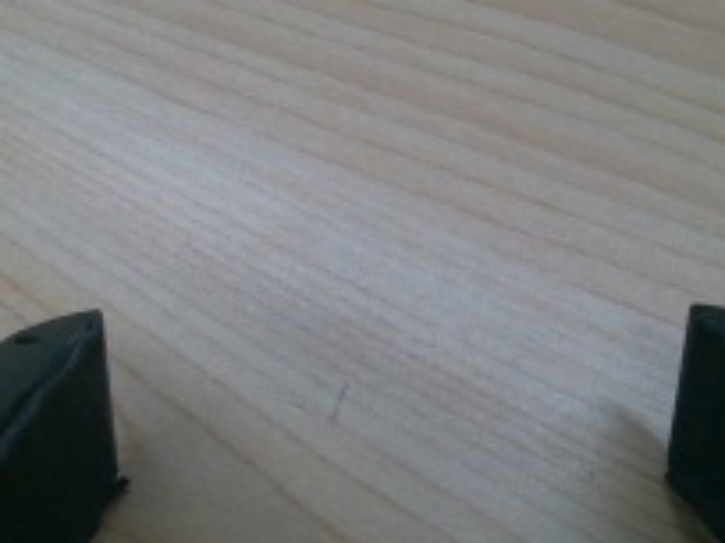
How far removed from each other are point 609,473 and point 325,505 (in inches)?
1.52

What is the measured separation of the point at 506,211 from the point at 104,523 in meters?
0.08

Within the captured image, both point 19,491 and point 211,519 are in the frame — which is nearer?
point 19,491

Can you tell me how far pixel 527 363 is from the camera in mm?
113

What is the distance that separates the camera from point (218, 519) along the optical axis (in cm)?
9.9

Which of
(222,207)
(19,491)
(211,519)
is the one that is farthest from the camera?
(222,207)

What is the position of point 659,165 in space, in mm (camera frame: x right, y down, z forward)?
(50, -18, 133)

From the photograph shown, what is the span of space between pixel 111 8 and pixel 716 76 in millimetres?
113

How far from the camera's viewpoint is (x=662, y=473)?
105 millimetres

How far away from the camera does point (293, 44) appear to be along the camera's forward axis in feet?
0.47

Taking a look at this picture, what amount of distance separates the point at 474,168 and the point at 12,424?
8.8 cm

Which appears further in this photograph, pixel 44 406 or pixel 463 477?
pixel 463 477

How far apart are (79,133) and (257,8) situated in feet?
0.14

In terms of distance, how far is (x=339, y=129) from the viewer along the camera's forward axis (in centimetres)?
13.4

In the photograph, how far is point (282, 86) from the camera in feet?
0.46

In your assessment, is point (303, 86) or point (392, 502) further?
point (303, 86)

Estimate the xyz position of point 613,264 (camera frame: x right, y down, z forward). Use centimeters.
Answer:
(3.9, -0.1, 12.2)

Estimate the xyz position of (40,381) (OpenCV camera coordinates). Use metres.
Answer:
(-0.030, 0.010, 0.071)

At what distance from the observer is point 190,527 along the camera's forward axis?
98 millimetres

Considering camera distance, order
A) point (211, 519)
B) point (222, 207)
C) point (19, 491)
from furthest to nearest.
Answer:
point (222, 207) → point (211, 519) → point (19, 491)

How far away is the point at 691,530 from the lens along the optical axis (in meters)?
0.10

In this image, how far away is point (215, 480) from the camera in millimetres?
102

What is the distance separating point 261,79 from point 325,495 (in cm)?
7.6
